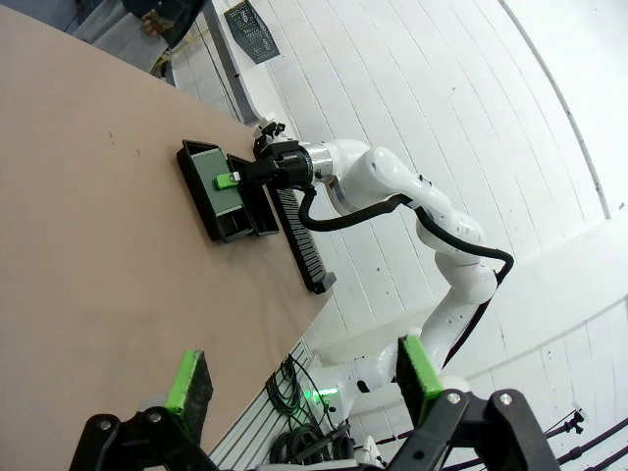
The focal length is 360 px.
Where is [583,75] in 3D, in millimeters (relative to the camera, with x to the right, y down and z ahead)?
(1841, -1130, 1718)

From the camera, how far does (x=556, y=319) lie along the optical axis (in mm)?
1859

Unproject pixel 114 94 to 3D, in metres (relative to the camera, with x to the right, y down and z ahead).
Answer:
(-0.297, -0.218, 0.442)

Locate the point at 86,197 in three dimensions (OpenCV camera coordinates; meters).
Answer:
(-0.255, -0.048, 0.342)

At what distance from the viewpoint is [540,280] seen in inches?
73.96

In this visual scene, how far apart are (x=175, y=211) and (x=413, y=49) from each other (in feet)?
6.857

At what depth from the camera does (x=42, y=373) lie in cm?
21.6

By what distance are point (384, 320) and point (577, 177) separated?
1.563 m

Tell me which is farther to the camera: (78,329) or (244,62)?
(244,62)

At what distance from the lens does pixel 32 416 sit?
7.38 inches

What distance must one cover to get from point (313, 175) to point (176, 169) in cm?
26.2

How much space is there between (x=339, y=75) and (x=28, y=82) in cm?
211.0

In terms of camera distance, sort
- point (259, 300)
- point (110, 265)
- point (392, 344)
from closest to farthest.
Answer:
point (110, 265)
point (259, 300)
point (392, 344)

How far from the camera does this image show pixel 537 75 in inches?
71.32

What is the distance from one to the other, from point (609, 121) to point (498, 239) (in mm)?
1222

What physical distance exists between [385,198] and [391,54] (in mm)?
1809

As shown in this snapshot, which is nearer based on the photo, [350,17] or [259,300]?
[259,300]

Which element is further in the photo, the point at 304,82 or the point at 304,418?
the point at 304,82

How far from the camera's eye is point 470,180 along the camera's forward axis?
6.490ft

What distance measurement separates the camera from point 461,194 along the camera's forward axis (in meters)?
1.997

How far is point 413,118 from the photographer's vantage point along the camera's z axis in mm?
2039

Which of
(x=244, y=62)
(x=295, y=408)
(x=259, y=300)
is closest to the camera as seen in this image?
(x=259, y=300)

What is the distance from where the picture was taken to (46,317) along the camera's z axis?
243 mm
